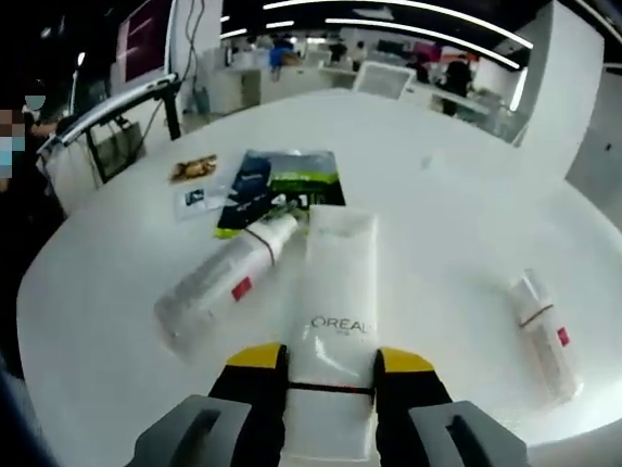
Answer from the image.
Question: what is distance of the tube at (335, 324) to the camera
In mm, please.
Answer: 108 millimeters

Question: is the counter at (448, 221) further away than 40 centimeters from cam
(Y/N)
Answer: N

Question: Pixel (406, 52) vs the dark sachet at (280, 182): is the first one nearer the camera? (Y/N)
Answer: N

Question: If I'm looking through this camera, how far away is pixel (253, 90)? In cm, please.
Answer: 295.3 centimeters

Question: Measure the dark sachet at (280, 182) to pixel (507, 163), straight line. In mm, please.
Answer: 533 millimeters

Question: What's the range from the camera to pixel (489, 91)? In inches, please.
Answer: 87.6 inches

